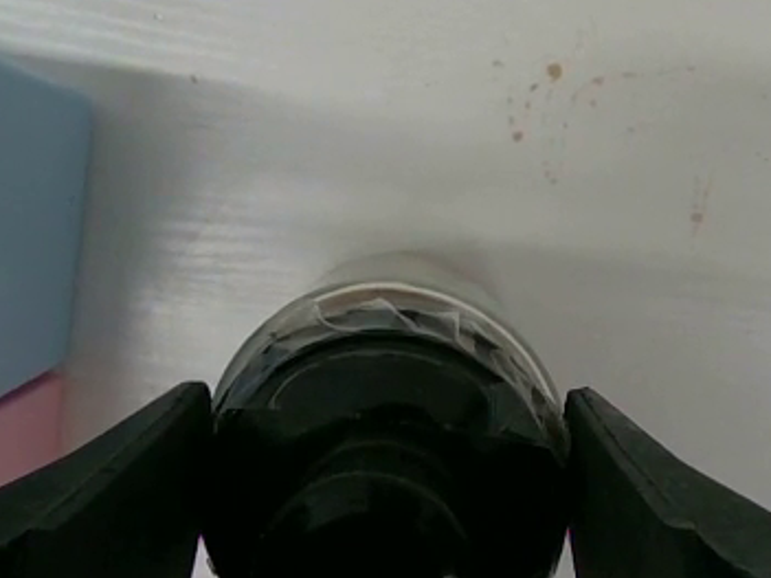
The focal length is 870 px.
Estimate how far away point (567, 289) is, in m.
0.238
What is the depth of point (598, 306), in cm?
23.9
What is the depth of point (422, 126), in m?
0.231
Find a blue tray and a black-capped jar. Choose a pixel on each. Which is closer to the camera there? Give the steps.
Blue tray: pixel (16, 247), depth ≈ 18.3 cm
Black-capped jar: pixel (385, 532), depth ≈ 10.1 cm
Depths: 10.1 < 18.3
Closer: black-capped jar
